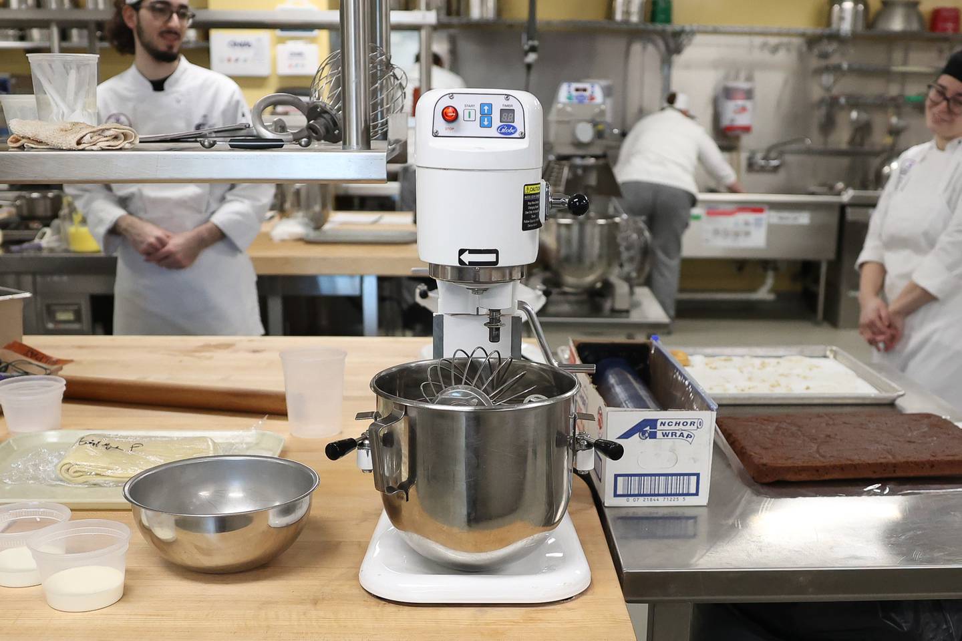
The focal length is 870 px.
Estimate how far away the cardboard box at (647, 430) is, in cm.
126.6
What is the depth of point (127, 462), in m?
1.33
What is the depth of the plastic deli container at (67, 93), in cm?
122.2
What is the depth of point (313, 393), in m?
1.52
